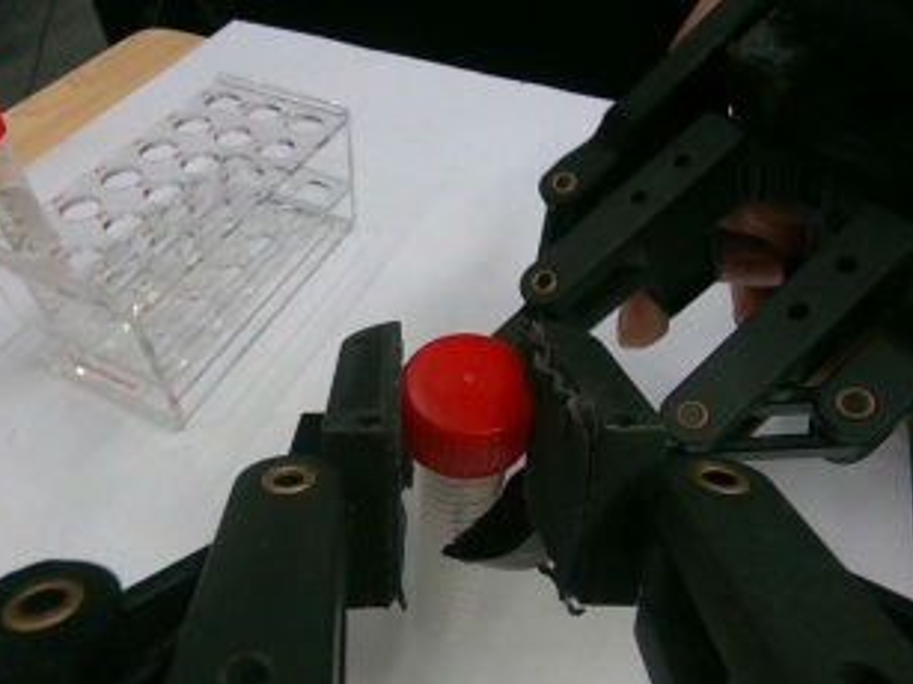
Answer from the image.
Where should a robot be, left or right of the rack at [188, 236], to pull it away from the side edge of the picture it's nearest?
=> right
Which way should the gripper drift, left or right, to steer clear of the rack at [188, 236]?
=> right
